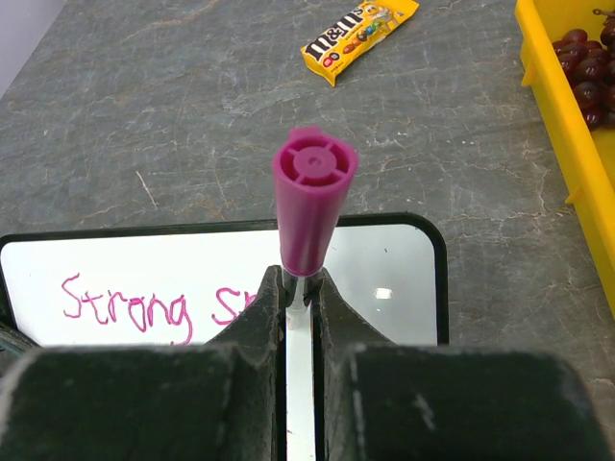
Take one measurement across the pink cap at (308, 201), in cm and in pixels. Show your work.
Real span ≈ 1.2 cm
Endpoints: (275, 190), (339, 213)
Span in pixels = √((339 - 275)² + (213 - 190)²) = 68 px
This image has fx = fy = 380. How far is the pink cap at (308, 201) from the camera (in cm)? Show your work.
Depth = focal length · real span / span in pixels = 380 · 1.2 / 68 = 6.7 cm
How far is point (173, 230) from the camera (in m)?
0.215
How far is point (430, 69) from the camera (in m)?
0.393
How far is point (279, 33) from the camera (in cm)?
48.1
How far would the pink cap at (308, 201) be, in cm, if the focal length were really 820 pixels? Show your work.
Depth = focal length · real span / span in pixels = 820 · 1.2 / 68 = 14.5 cm
